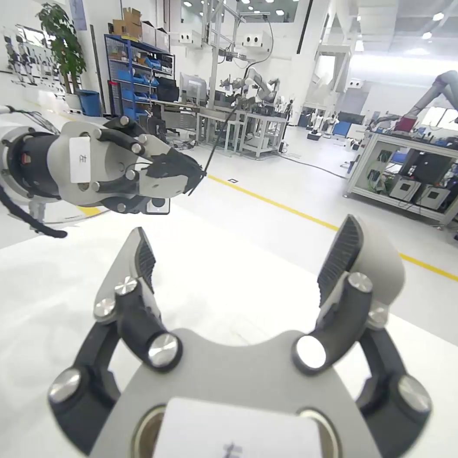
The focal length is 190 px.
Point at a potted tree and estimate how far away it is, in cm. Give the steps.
Pixel: (62, 44)
Opposite edges: (51, 51), (78, 41)
Size in pixels = sqrt((78 - 51)**2 + (51 - 41)**2) = 29 px
Real size ~ 55.4 cm
Distance = focal length * real size / size in pixels = 190 * 55.4 / 29 = 363.0 cm
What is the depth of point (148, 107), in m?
4.15
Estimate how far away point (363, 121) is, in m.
5.43
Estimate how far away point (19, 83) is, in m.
4.36
